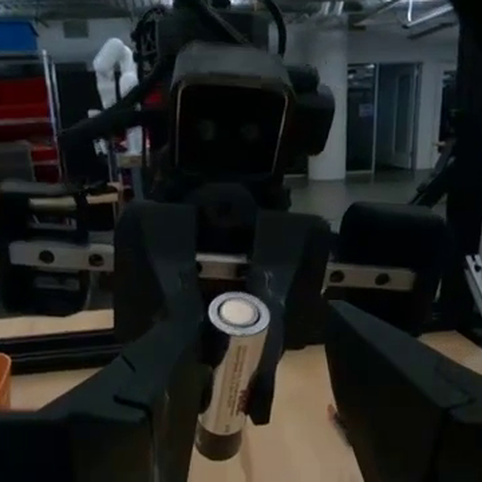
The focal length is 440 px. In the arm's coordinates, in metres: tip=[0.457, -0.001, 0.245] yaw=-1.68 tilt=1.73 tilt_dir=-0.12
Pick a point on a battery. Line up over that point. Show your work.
Battery: at (237, 312)
Going straight down, the gripper lands at: (262, 366)
Error right in the image: about -0.006 m
Error up in the image: about -0.010 m (measured in the arm's xy plane; from this camera angle, the point appears above the landing spot)
Image right, in the arm's axes = (cos(yaw), sin(yaw)) = (cos(-1.68), sin(-1.68)) = (-0.109, -0.994)
Image up, in the arm's axes = (-sin(yaw), cos(yaw)) = (0.994, -0.109)
Move = error right * image right + error up * image up = -0.006 * (-0.109, -0.994) + (-0.010) * (0.994, -0.109) = (-0.009, 0.007) m
Goal = tip + move = (0.457, -0.001) + (-0.009, 0.007) = (0.448, 0.006) m
Length of the move = sqrt((-0.009)^2 + 0.007^2) = 0.011 m
Lined up before moving (within 0.02 m)? 0.011 < 0.02, so yes
